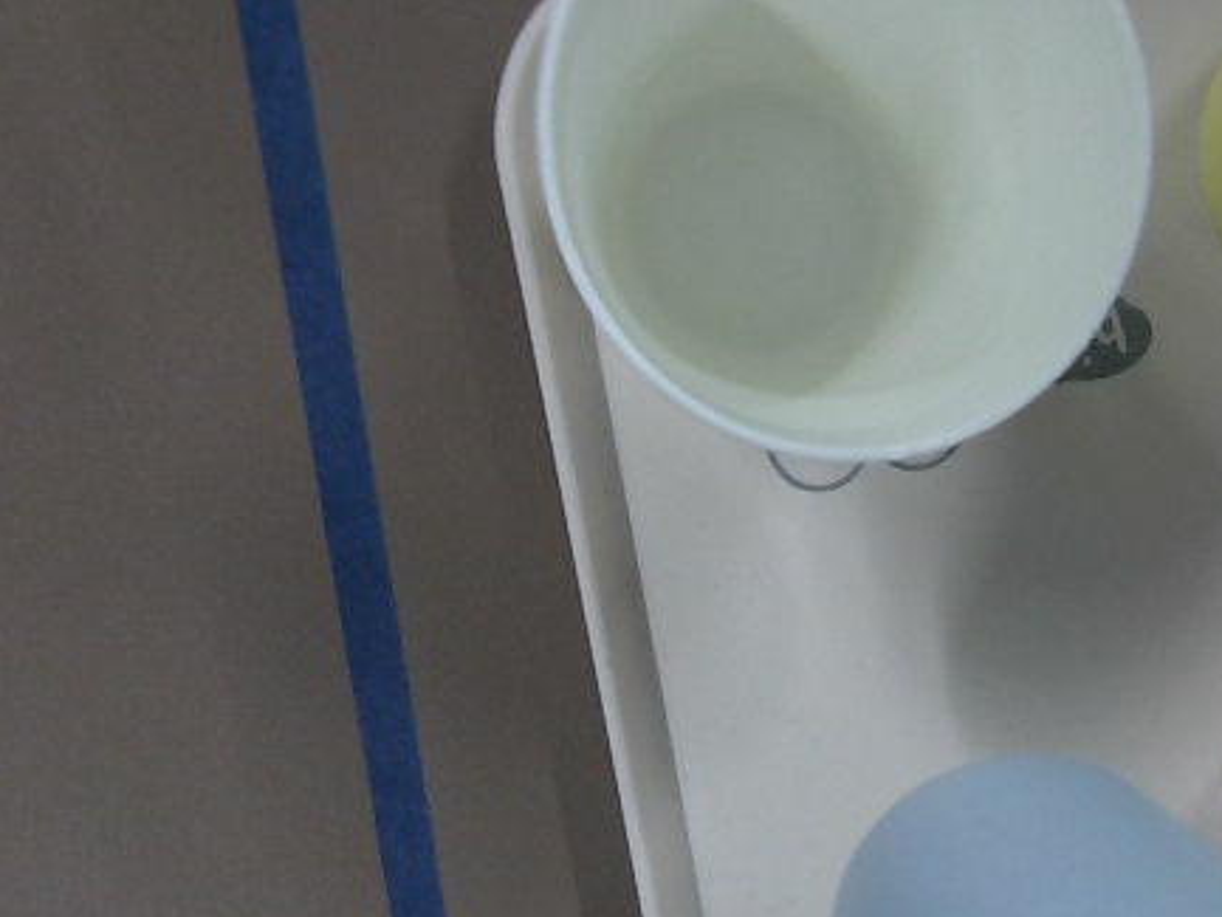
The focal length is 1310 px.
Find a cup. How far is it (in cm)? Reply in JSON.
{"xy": [845, 100], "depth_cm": 23.3}
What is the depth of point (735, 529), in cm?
24.6
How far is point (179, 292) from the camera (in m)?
0.23
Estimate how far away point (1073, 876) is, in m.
0.15
